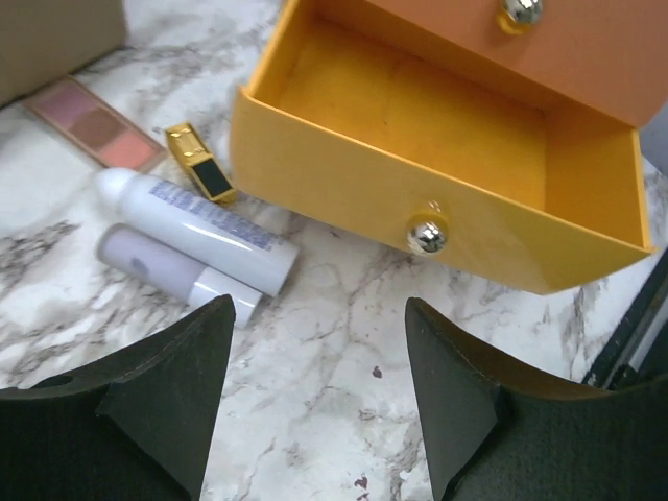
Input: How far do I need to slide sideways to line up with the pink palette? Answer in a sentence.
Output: Centering the tool tip on the pink palette calls for a sideways translation of 210mm to the left.
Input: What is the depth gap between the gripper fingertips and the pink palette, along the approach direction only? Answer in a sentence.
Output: In the gripper's forward direction, the gap from the tips to the pink palette measures 223mm.
